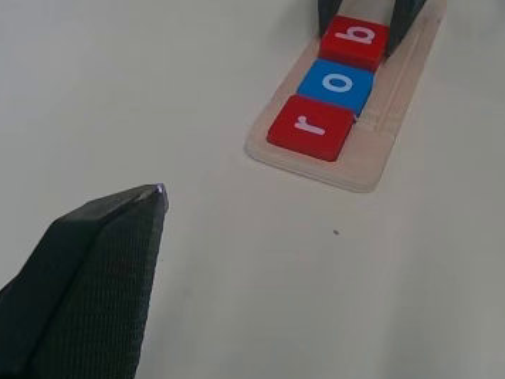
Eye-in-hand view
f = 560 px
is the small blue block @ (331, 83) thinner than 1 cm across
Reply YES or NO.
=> NO.
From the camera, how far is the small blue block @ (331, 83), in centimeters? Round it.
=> 28
